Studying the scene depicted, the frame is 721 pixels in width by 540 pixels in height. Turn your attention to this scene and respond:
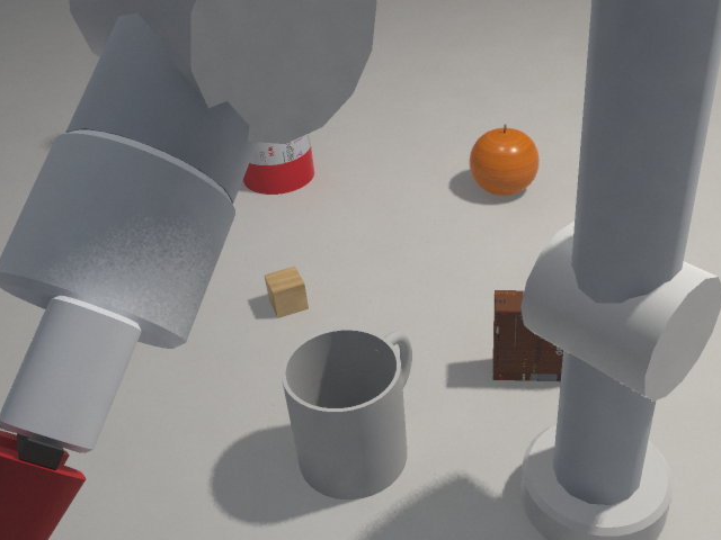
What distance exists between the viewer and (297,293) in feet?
2.567

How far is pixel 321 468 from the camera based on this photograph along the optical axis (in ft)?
1.969

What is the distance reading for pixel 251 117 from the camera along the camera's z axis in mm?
283

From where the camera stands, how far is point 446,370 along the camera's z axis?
715 mm

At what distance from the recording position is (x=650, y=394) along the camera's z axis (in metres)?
0.455

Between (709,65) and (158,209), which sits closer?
(158,209)

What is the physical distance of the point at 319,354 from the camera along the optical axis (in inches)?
24.86

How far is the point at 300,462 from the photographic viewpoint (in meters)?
0.627

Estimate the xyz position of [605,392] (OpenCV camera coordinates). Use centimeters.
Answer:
(14.7, 7.3, 48.7)

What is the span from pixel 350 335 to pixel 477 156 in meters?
0.354

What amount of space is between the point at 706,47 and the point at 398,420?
34.2 centimetres

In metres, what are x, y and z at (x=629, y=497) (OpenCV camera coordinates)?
(0.183, 0.156, 0.553)

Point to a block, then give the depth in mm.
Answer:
[286,291], 777 mm

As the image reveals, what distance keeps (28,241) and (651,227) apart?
0.969 ft

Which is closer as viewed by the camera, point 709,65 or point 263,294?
point 709,65

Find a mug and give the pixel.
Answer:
(355, 434)

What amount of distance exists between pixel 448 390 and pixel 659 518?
207 millimetres

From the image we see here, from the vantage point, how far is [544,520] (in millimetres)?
559
